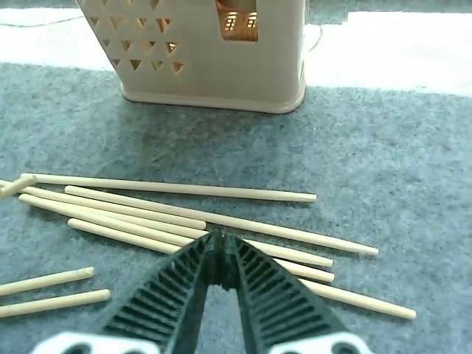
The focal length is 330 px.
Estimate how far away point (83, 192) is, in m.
0.211
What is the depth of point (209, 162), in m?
0.220
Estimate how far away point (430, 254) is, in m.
0.176
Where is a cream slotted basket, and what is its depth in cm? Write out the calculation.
Pixel: (205, 53)
Endpoints: (108, 56), (302, 56)
Size in pixels = 302 - 108 = 194 px
Real size ~ 13.1 cm
Distance from the camera = focal length * real size / size in pixels = 330 * 13.1 / 194 = 22.3 cm
